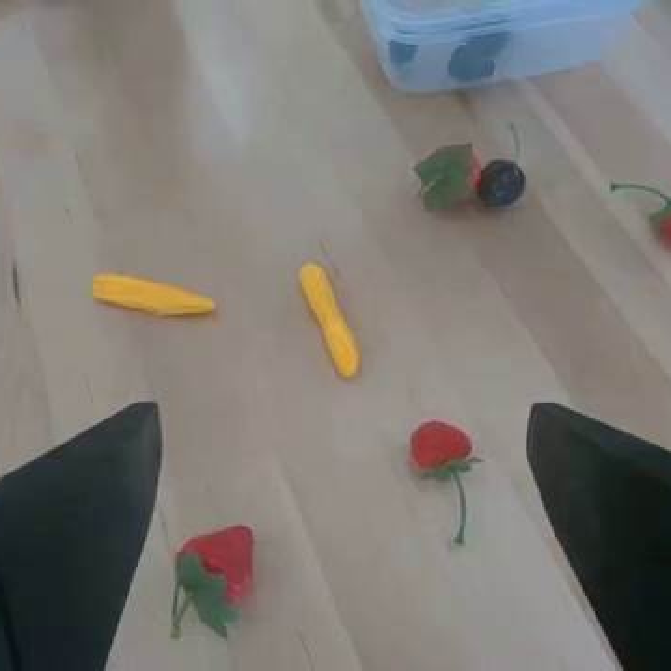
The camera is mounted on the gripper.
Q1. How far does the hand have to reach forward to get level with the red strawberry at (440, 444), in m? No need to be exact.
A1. Still 0.14 m.

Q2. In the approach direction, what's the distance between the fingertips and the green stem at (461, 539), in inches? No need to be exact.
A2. Roughly 5 in ahead of the tips.

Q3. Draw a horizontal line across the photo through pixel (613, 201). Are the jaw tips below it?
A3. Yes.

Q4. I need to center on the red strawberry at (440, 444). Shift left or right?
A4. Going by the photo, right.

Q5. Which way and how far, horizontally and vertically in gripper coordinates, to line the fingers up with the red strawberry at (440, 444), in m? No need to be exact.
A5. You'd move 0.05 m to the right and 0.09 m down.

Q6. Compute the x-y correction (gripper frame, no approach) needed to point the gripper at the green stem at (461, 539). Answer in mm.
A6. In the gripper frame, pointing the fingers straight at the green stem at (461, 539) calls for a shift of 59 mm to the right and 121 mm down.

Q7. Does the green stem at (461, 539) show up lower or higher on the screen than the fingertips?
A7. In the camera image, the green stem at (461, 539) appears lower than the fingertips.

